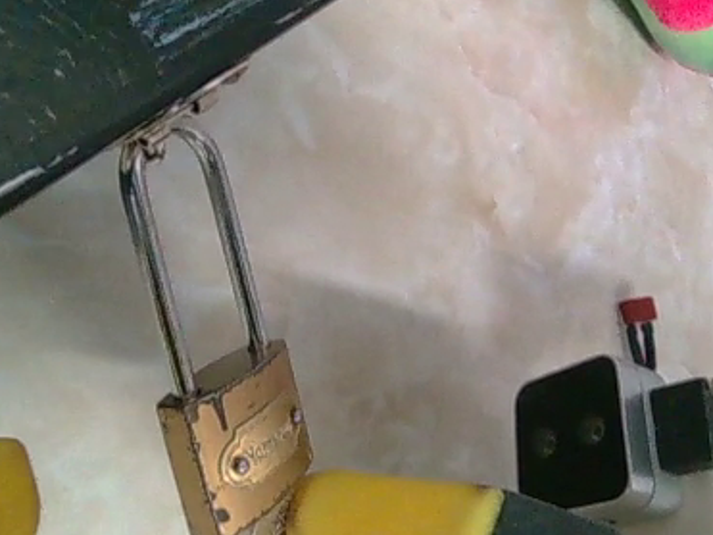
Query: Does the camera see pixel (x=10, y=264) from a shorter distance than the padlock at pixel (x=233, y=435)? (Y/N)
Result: N
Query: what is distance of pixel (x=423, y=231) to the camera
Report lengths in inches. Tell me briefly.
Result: The range from the camera to pixel (x=423, y=231) is 9.9 inches.
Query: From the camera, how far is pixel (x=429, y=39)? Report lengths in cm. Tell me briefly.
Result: In this image, the depth of pixel (x=429, y=39) is roughly 26.2 centimeters.
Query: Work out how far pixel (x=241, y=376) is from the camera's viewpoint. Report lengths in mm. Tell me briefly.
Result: The distance between the lens and pixel (x=241, y=376) is 143 millimeters.
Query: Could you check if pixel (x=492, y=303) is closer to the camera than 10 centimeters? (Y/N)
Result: N
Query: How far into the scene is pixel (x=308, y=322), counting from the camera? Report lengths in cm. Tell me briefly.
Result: Looking through the camera, pixel (x=308, y=322) is about 21.6 centimeters away.
